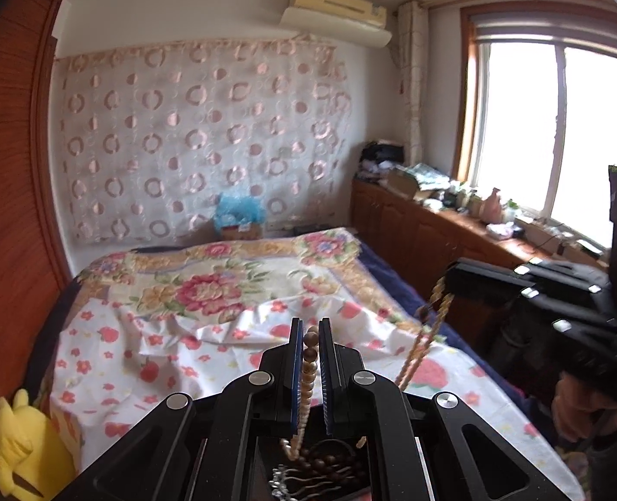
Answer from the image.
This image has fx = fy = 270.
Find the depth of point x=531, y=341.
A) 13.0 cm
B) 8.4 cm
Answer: B
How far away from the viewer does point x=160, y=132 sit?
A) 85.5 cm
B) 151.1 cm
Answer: B
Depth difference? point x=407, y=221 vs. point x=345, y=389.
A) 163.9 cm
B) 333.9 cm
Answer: A
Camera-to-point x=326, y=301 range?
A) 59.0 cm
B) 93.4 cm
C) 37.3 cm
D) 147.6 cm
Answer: B
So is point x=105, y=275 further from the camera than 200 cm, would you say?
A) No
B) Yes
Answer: A
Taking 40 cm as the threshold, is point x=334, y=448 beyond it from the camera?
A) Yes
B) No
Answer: B
